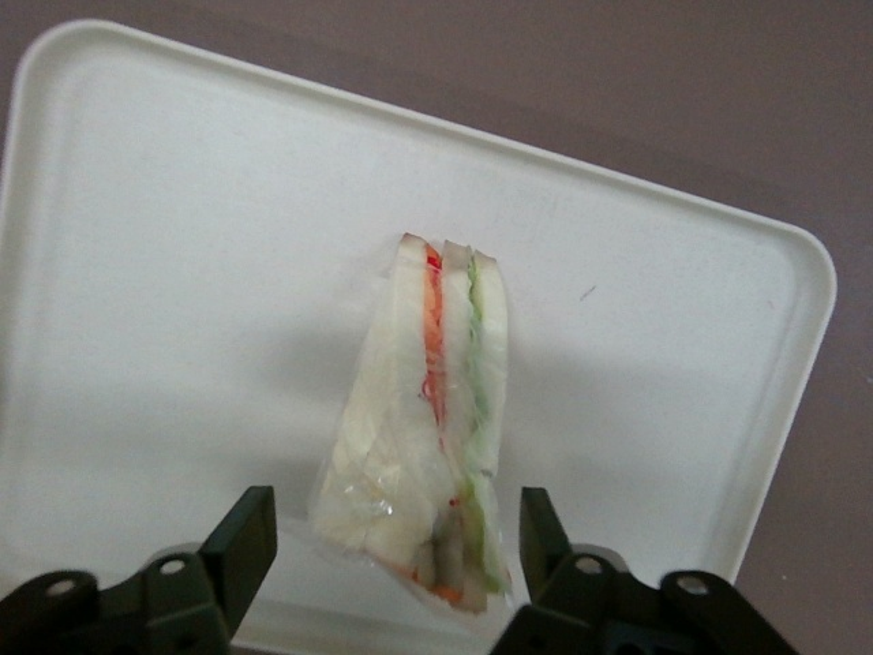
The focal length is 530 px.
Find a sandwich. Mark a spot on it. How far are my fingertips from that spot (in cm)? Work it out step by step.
Where the fingertips would meet: at (400, 504), depth ≈ 16.3 cm
Sandwich: at (430, 425), depth ≈ 20.9 cm
Forward = object depth - fingertip depth = 20.9 - 16.3 = 4.6 cm
Right of the fingertips ≈ 0.8 cm
Down from the fingertips ≈ -1.7 cm
Total distance = √(forward² + right² + down²) = √(4.6² + 0.8² + (-1.7)²) = 5.0 cm
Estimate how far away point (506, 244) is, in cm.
25.0
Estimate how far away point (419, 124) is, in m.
0.238
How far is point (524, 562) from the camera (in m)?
0.140
